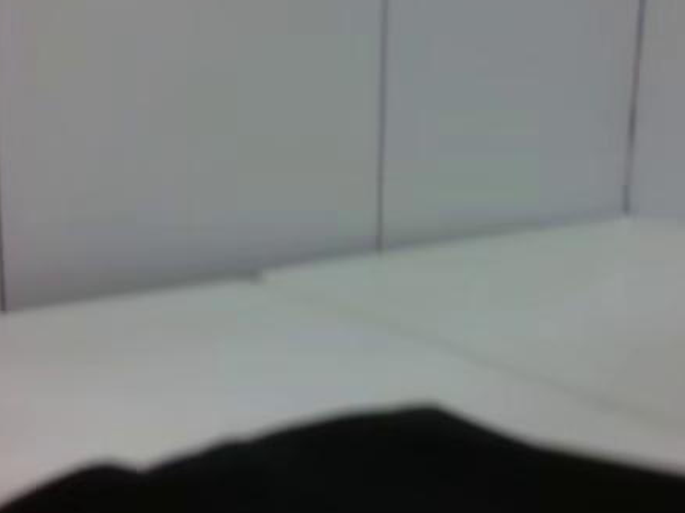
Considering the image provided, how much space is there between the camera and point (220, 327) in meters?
0.755

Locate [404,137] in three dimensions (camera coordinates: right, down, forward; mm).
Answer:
(69, -134, 1057)

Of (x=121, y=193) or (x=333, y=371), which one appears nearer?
(x=333, y=371)

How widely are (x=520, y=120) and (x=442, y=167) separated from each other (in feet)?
0.427

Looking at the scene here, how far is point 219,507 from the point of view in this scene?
43.3 cm

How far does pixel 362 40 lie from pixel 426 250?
24.0 centimetres

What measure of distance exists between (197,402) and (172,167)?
375 mm

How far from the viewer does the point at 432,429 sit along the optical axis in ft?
1.723

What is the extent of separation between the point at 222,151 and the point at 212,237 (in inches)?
3.42

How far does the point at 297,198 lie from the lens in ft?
3.266

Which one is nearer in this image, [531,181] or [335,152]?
[335,152]

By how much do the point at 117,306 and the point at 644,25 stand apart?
79.2cm

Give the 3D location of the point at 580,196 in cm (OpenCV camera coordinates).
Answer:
(30.9, -7.8, 123.5)

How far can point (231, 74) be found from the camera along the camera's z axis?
927 mm

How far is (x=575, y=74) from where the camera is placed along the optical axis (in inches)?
46.66

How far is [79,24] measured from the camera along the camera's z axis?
838 mm

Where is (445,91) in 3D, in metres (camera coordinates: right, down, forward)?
(0.117, -0.188, 1.077)

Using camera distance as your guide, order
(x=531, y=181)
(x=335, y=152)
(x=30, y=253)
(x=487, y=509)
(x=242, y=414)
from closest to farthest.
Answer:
(x=487, y=509), (x=242, y=414), (x=30, y=253), (x=335, y=152), (x=531, y=181)

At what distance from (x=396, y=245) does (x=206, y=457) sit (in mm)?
623

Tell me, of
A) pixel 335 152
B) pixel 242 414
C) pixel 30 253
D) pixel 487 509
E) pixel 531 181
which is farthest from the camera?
pixel 531 181

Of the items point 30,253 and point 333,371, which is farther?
point 30,253

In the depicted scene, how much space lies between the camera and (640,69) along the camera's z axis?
124.2 cm

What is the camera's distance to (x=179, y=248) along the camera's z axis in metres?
0.933
